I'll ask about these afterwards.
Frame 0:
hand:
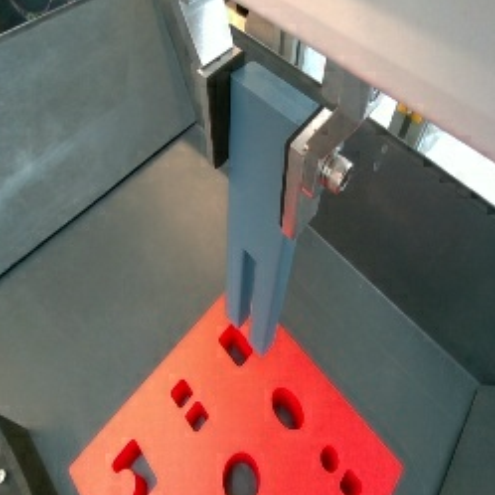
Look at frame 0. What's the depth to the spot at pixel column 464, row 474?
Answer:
It's roughly 33 cm from the lens.
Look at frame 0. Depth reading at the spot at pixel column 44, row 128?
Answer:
Around 45 cm.
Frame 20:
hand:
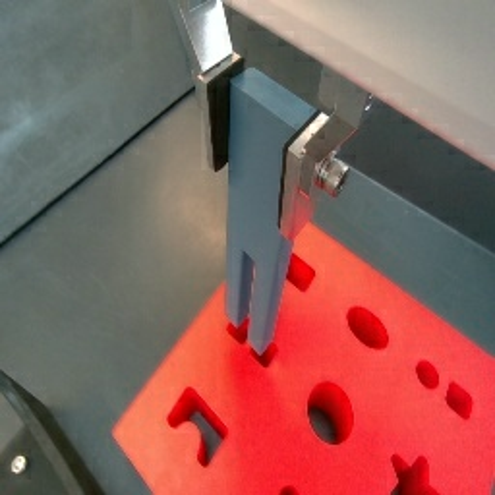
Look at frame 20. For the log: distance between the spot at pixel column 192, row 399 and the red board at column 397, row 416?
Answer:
They're about 16 cm apart.
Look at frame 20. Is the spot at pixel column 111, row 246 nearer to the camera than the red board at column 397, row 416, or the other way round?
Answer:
It's the red board at column 397, row 416.
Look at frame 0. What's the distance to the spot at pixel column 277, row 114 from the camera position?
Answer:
Somewhere near 12 cm.
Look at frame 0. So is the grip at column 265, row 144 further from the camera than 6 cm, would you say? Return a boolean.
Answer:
True
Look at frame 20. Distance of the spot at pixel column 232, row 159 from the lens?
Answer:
Roughly 15 cm.
